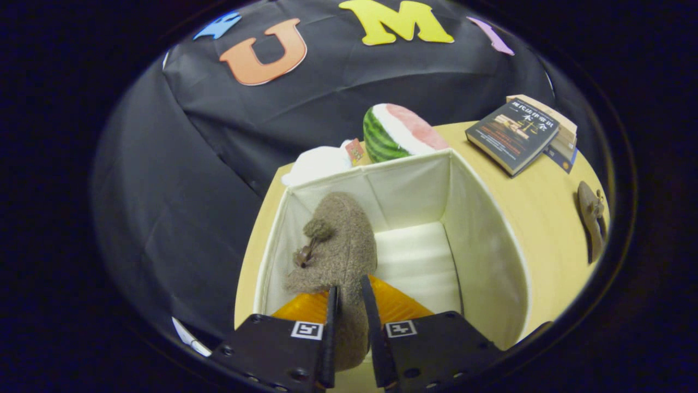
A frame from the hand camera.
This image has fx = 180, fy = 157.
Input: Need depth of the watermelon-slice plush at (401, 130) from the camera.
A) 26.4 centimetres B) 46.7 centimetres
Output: A
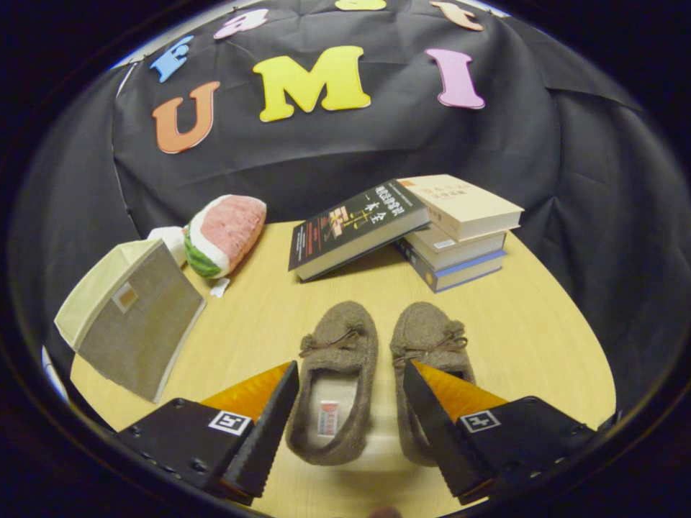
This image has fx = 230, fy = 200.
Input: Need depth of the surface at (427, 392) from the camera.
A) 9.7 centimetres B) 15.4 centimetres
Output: A
